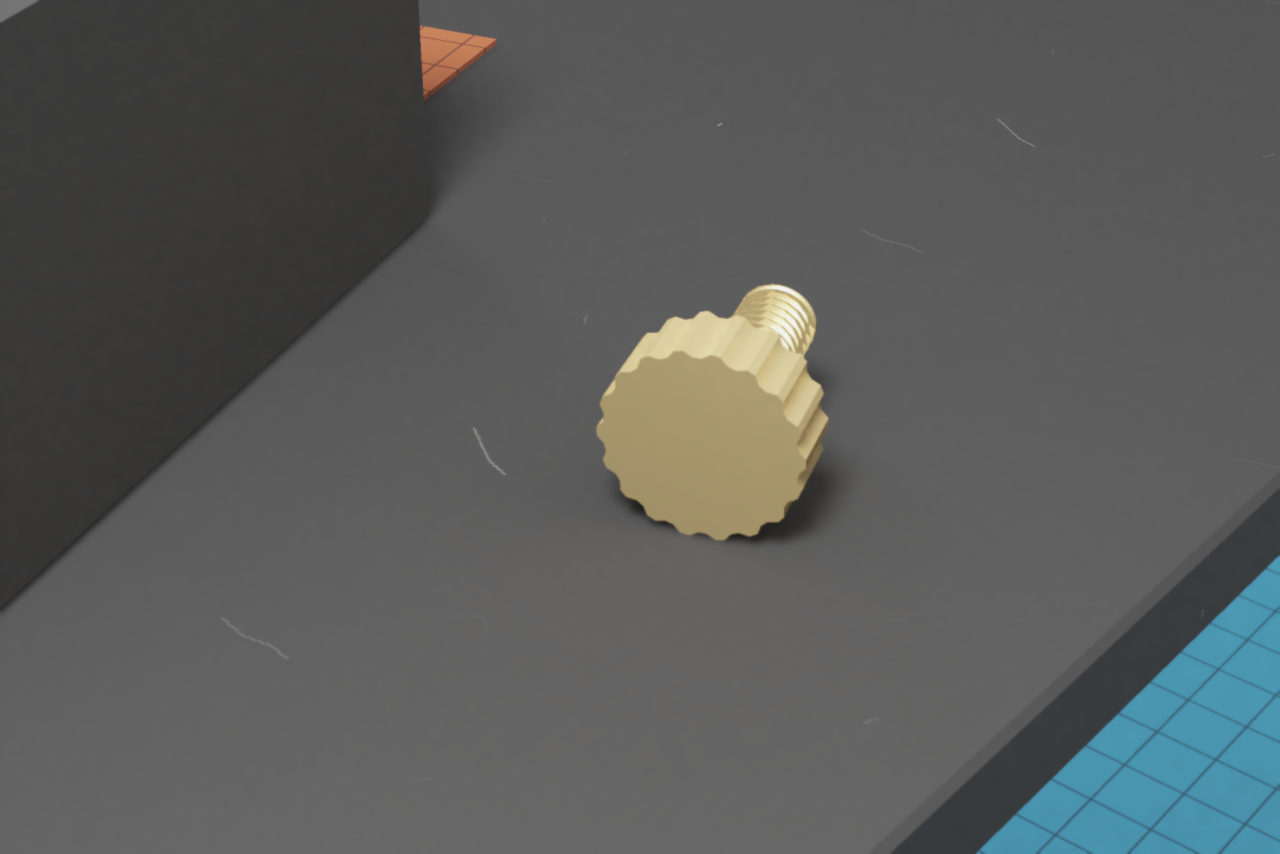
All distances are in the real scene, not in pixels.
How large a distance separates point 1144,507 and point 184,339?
225mm

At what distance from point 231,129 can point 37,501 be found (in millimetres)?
101

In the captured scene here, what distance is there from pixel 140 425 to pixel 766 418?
145 mm

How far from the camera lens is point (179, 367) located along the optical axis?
0.506m

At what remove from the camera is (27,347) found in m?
0.449

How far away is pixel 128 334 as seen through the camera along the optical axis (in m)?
0.483

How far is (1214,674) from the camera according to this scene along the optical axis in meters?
1.763

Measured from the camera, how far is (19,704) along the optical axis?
436 mm

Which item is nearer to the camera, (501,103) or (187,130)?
(187,130)

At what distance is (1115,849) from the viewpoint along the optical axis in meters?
1.592

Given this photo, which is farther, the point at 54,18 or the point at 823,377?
the point at 823,377

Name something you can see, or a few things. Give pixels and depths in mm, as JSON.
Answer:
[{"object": "bolt", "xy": [718, 416], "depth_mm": 466}]

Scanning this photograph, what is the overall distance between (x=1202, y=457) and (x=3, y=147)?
0.915 feet

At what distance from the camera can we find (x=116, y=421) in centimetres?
48.6

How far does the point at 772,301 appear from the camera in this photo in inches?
20.01

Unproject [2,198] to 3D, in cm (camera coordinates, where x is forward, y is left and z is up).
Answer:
(43.1, 12.7, 4.5)

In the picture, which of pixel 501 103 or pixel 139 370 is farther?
pixel 501 103

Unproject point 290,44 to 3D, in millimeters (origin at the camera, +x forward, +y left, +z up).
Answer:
(522, 84, 92)
